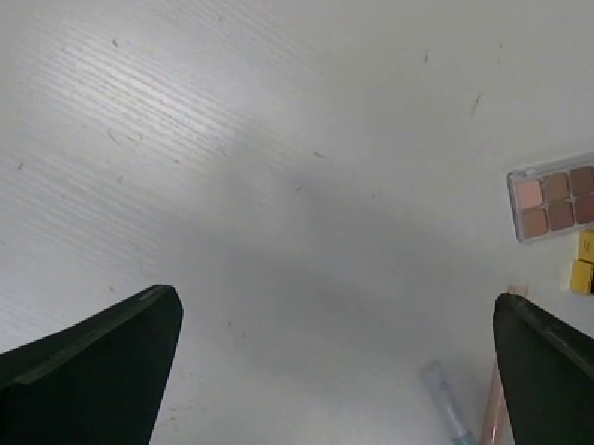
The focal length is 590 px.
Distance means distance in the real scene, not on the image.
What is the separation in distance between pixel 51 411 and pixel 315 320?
1.009ft

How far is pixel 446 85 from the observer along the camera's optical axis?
38.6cm

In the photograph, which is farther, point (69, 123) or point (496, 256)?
point (496, 256)

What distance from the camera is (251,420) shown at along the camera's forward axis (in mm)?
397

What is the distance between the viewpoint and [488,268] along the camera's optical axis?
0.403 metres

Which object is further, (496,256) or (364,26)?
(496,256)

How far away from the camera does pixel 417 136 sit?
387 millimetres

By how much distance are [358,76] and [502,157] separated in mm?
114

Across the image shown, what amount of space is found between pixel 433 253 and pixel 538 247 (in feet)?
0.259

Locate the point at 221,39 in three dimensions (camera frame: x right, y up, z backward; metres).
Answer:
(-0.045, 0.112, -0.368)

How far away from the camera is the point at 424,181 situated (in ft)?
1.283

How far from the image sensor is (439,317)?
403 mm

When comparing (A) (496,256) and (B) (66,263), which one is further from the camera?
(A) (496,256)

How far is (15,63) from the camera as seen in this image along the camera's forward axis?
1.176 feet

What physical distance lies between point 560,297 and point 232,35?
11.46 inches

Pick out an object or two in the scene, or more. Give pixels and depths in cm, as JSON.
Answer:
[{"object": "teal pencil", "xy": [461, 438], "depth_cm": 41.2}, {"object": "pink pencil", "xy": [493, 403], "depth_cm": 41.2}]

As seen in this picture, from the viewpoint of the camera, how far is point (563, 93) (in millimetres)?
394

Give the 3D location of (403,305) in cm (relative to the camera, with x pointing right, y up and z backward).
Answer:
(7.4, -5.7, -39.9)
